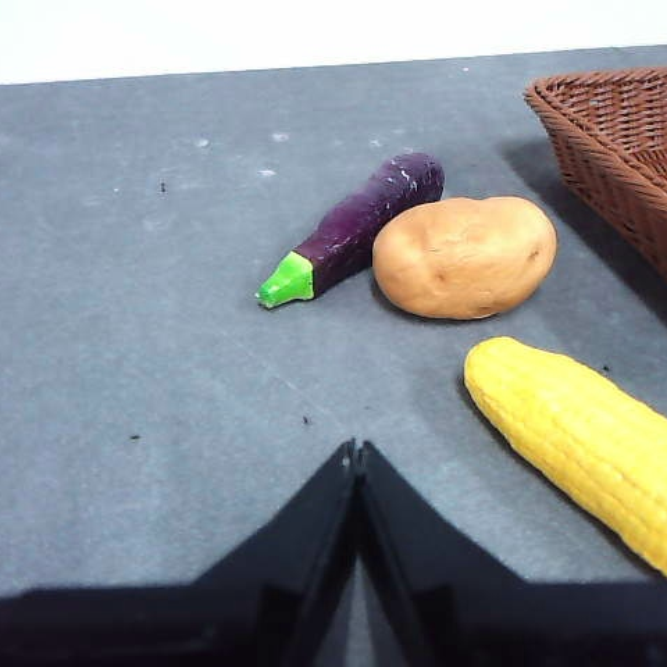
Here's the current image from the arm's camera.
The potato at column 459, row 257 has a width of 6.1 centimetres.
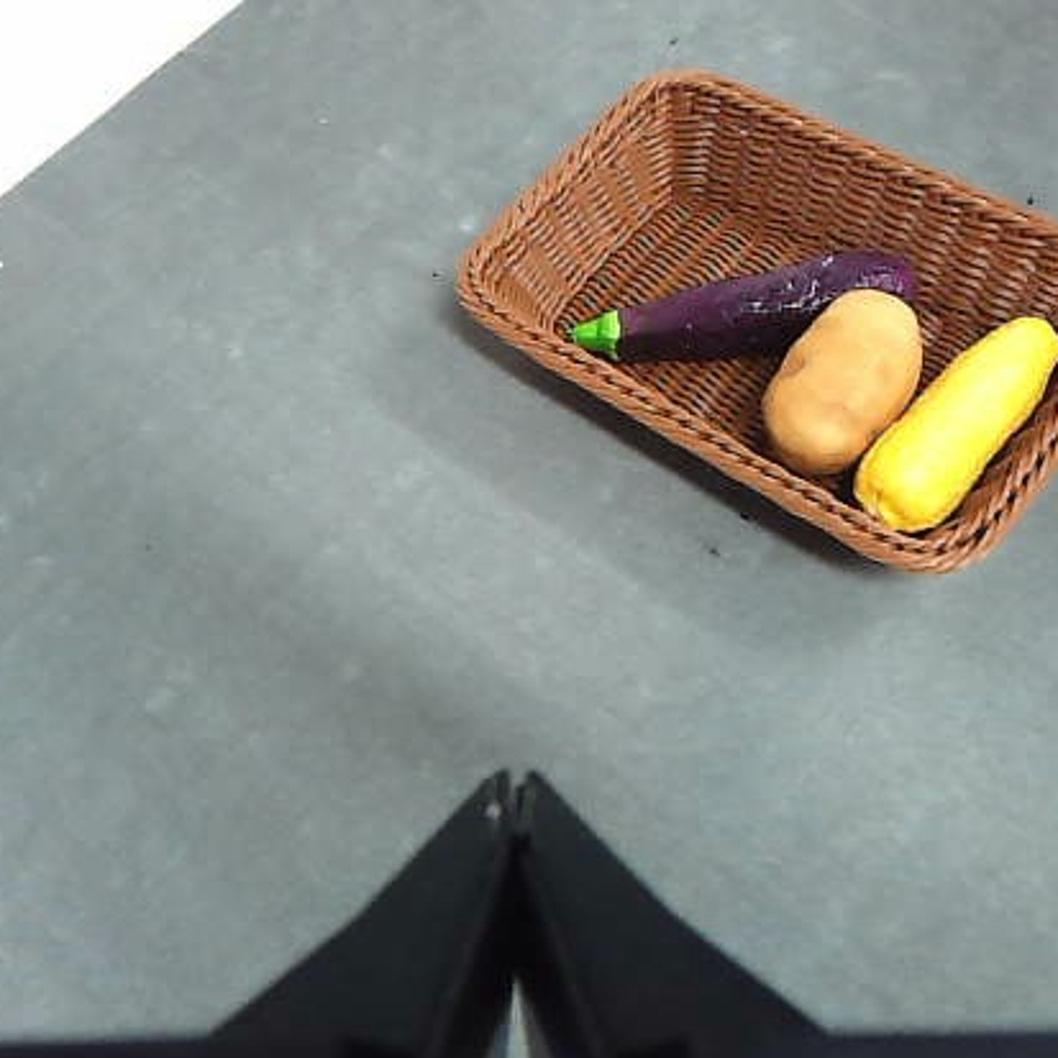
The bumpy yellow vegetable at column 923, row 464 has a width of 4.1 centimetres.
